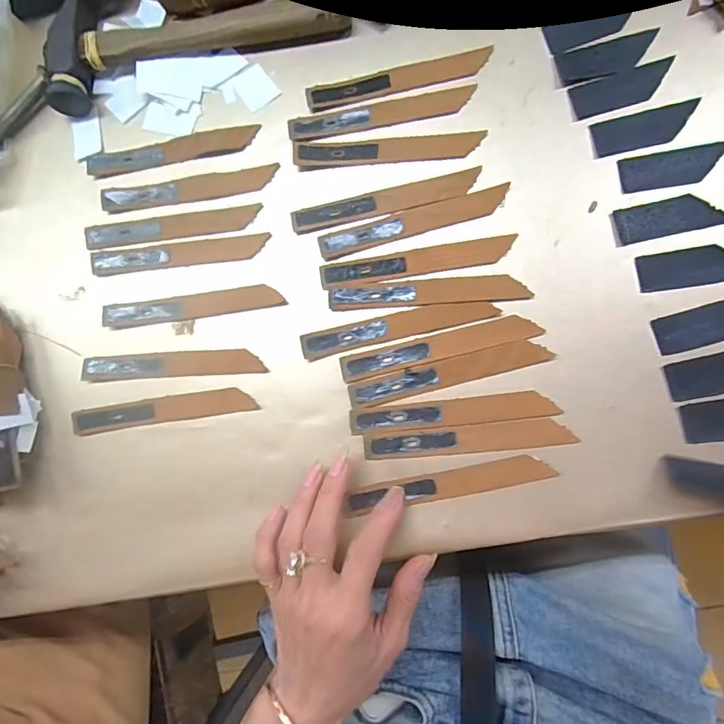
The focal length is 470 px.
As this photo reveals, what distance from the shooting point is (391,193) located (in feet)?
1.026

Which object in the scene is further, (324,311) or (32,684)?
(32,684)

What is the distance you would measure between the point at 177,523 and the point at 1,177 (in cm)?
27.9

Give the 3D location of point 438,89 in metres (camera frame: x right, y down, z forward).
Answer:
(0.051, -0.181, 0.315)

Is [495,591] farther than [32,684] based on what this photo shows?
No

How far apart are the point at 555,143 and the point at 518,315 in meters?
0.115

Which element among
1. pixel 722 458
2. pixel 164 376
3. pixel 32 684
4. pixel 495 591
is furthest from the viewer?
pixel 32 684

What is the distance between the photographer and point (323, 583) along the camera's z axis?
0.853 ft

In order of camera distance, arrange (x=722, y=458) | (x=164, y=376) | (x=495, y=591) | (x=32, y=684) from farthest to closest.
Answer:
(x=32, y=684) → (x=495, y=591) → (x=164, y=376) → (x=722, y=458)

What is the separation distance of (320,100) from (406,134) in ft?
0.207

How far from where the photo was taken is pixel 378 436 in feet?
0.971

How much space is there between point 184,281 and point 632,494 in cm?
31.1

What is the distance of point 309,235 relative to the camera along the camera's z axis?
31.6 cm

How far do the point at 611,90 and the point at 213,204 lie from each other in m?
0.270

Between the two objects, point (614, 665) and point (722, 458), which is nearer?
point (722, 458)

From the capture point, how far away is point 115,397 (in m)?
0.318

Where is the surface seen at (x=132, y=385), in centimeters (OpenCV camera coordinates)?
(-15.5, 1.6, 31.9)

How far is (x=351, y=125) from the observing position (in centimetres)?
31.9

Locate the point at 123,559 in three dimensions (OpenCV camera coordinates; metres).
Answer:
(-0.157, 0.130, 0.311)

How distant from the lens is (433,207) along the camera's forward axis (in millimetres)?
308

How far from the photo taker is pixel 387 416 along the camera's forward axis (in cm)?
29.7

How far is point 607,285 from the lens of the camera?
292 millimetres

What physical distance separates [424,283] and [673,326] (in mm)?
151
